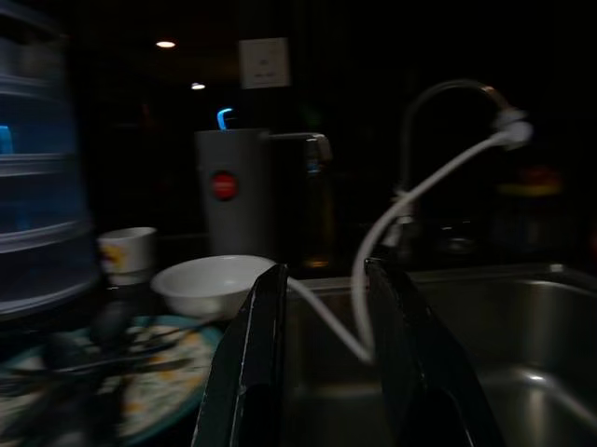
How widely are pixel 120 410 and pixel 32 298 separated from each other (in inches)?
13.83

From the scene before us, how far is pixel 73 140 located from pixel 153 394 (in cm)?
49.1

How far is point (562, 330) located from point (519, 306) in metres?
0.067

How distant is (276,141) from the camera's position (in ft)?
1.892

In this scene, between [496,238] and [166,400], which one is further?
[496,238]

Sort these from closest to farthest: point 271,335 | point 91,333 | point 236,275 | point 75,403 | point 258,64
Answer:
point 271,335
point 75,403
point 91,333
point 236,275
point 258,64

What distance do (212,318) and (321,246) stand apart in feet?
0.921

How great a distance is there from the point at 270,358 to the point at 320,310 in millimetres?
549

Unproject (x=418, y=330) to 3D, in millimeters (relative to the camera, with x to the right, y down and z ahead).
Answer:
(23, 23, 74)

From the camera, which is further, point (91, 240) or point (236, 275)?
point (91, 240)

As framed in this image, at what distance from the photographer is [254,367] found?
68 millimetres

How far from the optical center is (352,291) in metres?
0.631

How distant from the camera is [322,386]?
62.1 cm

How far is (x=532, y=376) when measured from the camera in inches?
24.63

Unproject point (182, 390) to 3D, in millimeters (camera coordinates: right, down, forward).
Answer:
(-98, 146, 312)

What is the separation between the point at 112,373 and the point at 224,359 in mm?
320

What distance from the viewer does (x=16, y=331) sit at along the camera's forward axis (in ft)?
1.554

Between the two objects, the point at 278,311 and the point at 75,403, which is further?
the point at 75,403

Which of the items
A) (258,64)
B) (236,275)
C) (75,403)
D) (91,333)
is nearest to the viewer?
(75,403)

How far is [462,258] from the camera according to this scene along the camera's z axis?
680mm

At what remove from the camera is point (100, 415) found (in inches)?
10.57

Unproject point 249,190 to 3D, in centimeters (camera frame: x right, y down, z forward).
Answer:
(-7.7, -3.7, 57.4)

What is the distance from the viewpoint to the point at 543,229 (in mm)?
681
